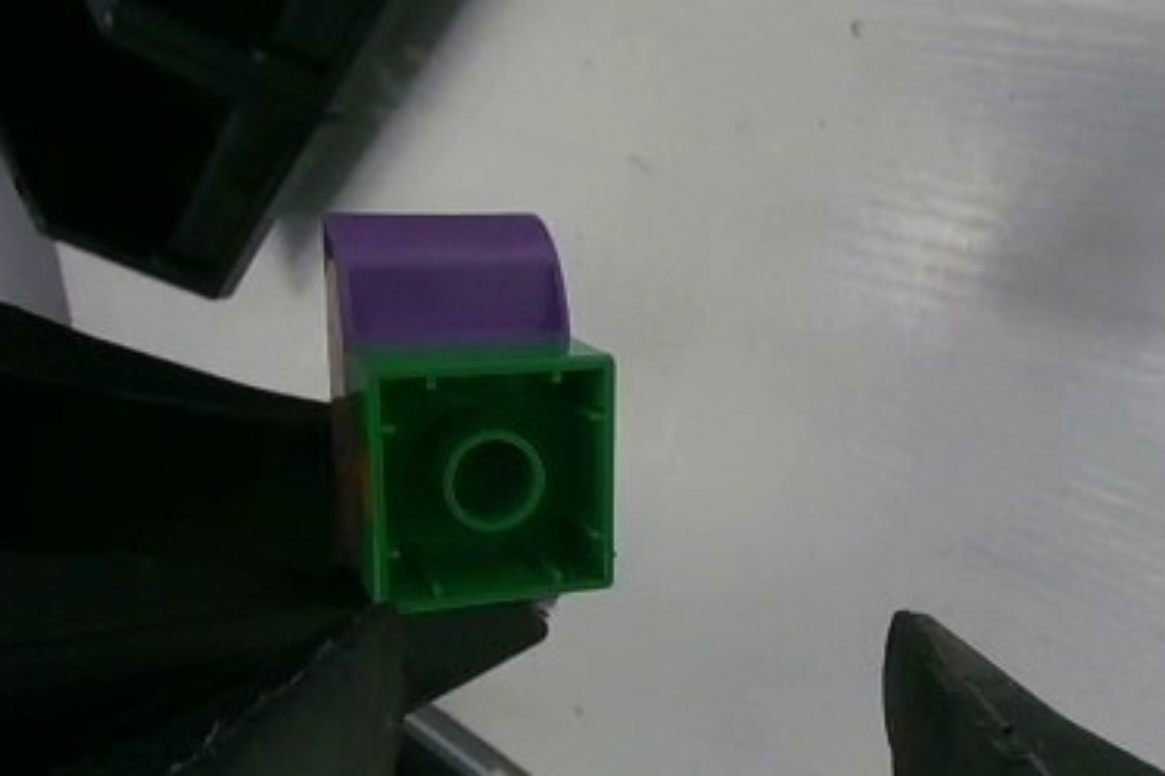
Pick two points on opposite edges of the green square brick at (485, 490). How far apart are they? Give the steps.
Physical size ≈ 3.2 cm
Edges: (482, 350), (489, 599)
Size in pixels = sqrt((489 - 482)^2 + (599 - 350)^2) = 249 px
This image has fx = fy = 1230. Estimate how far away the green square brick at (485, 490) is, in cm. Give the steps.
Distance from the camera = focal length * physical size / size in pixels = 1230 * 3.2 / 249 = 15.8 cm
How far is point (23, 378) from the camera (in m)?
0.16
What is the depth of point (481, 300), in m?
0.17
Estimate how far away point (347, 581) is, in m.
0.17
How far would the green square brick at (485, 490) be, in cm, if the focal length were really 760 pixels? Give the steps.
Distance from the camera = focal length * physical size / size in pixels = 760 * 3.2 / 249 = 9.8 cm
